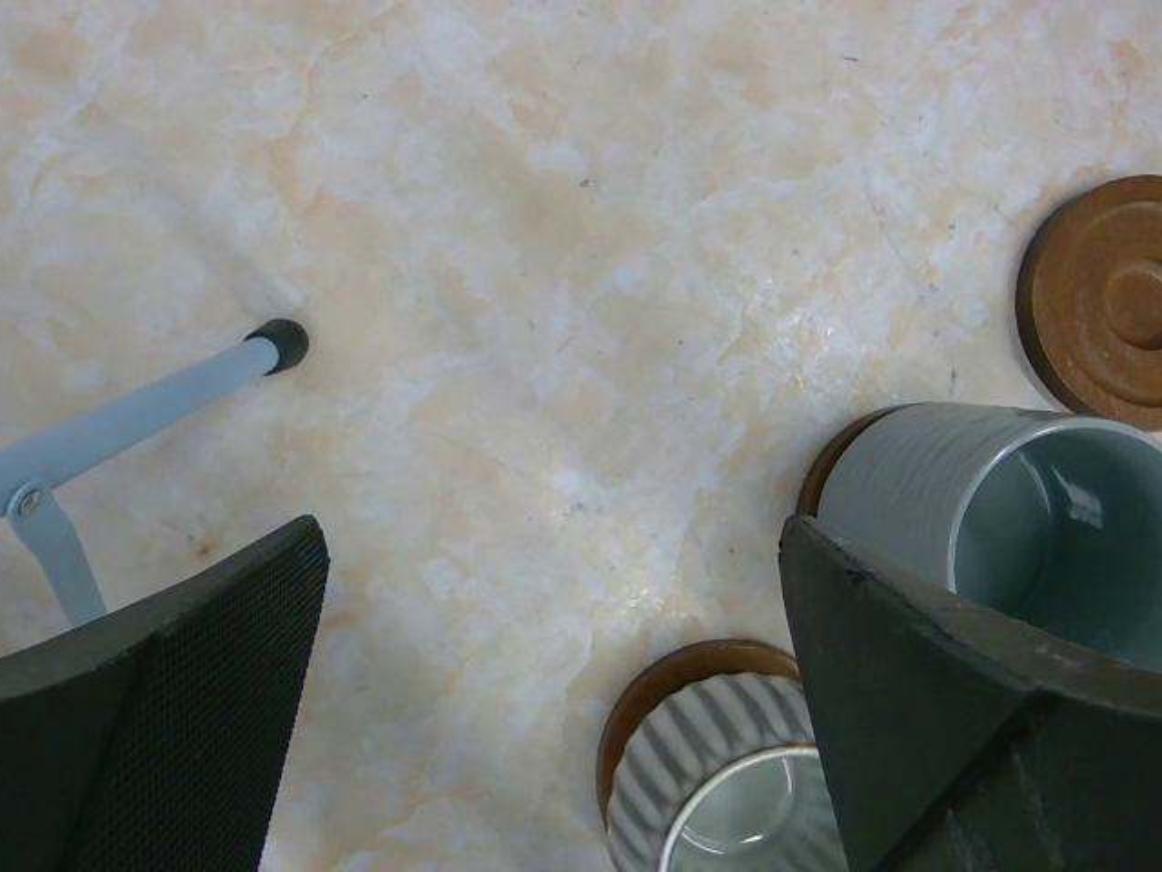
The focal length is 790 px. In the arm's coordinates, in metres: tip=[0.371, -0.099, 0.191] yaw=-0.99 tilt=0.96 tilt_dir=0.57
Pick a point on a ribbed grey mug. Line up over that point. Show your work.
Ribbed grey mug: pixel (1039, 509)
Where the gripper would land: (544, 522)
Offset right in the image ≈ 0.200 m
Offset up in the image ≈ 0.005 m
Image right, in the arm's axes = (cos(yaw), sin(yaw)) = (cos(-0.99), sin(-0.99)) = (0.549, -0.836)
Image up, in the arm's axes = (-sin(yaw), cos(yaw)) = (0.836, 0.549)
Move = offset right · image right + offset up · image up = 0.200 · (0.549, -0.836) + 0.005 · (0.836, 0.549) = (0.114, -0.164) m
New position = tip + move = (0.371, -0.099) + (0.114, -0.164) = (0.485, -0.263) m
Length of the move = √(0.114² + (-0.164)²) = 0.200 m
Already lined up (within 0.02 m)? 0.200 ≥ 0.02, so no
